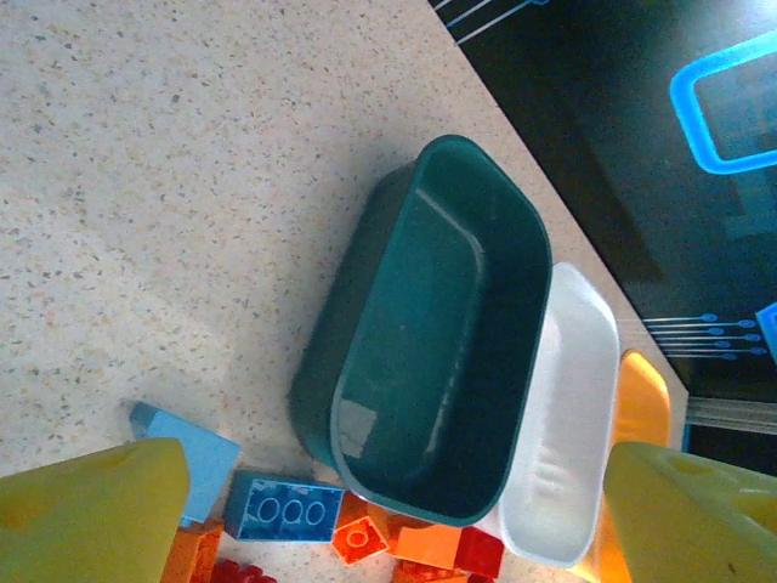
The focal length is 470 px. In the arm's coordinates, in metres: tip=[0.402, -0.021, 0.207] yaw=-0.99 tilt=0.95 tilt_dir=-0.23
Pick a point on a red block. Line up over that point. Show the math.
Red block: pixel (478, 555)
Spot straight below the gripper: (117, 394)
Gap right in the image ≈ 0.264 m
Gap up in the image ≈ -0.141 m
Image right, in the arm's axes = (cos(yaw), sin(yaw)) = (cos(-0.99), sin(-0.99)) = (0.549, -0.836)
Image up, in the arm's axes = (-sin(yaw), cos(yaw)) = (0.836, 0.549)
Move = gap right × image right + gap up × image up = 0.264 × (0.549, -0.836) + (-0.141) × (0.836, 0.549) = (0.027, -0.298) m
Goal = tip + move = (0.402, -0.021) + (0.027, -0.298) = (0.429, -0.319) m
Distance to move = √(0.027² + (-0.298)²) = 0.299 m
Lined up already (within 0.02 m)? 0.299 ≥ 0.02, so no
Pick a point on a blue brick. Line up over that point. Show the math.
Blue brick: pixel (268, 509)
Spot straight below the gripper: (117, 394)
Gap right in the image ≈ 0.076 m
Gap up in the image ≈ -0.067 m
Image right, in the arm's axes = (cos(yaw), sin(yaw)) = (cos(-0.99), sin(-0.99)) = (0.549, -0.836)
Image up, in the arm's axes = (-sin(yaw), cos(yaw)) = (0.836, 0.549)
Move = gap right × image right + gap up × image up = 0.076 × (0.549, -0.836) + (-0.067) × (0.836, 0.549) = (-0.014, -0.100) m
Goal = tip + move = (0.402, -0.021) + (-0.014, -0.100) = (0.388, -0.121) m
Distance to move = √((-0.014)² + (-0.100)²) = 0.101 m
Lined up already (within 0.02 m)? 0.101 ≥ 0.02, so no
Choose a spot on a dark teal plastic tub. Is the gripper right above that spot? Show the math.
Dark teal plastic tub: pixel (408, 391)
Spot straight below the gripper: (117, 394)
Gap right in the image ≈ 0.196 m
Gap up in the image ≈ -0.008 m
Image right, in the arm's axes = (cos(yaw), sin(yaw)) = (cos(-0.99), sin(-0.99)) = (0.549, -0.836)
Image up, in the arm's axes = (-sin(yaw), cos(yaw)) = (0.836, 0.549)
Move = gap right × image right + gap up × image up = 0.196 × (0.549, -0.836) + (-0.008) × (0.836, 0.549) = (0.101, -0.168) m
Goal = tip + move = (0.402, -0.021) + (0.101, -0.168) = (0.503, -0.189) m
Distance to move = √(0.101² + (-0.168)²) = 0.196 m
Lined up (within 0.02 m)? 0.196 ≥ 0.02, so no
